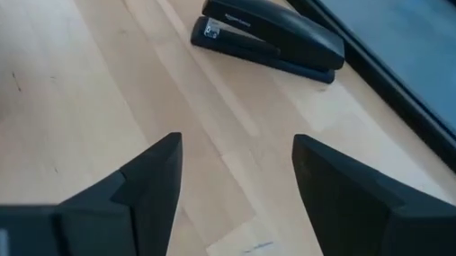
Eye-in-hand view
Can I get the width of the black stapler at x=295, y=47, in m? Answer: Best guess: 0.058m.
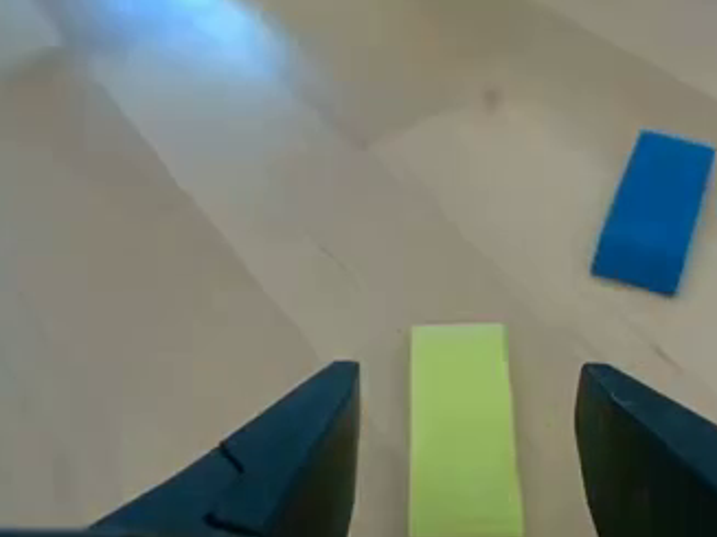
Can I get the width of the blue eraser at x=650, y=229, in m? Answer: Best guess: 0.020m.
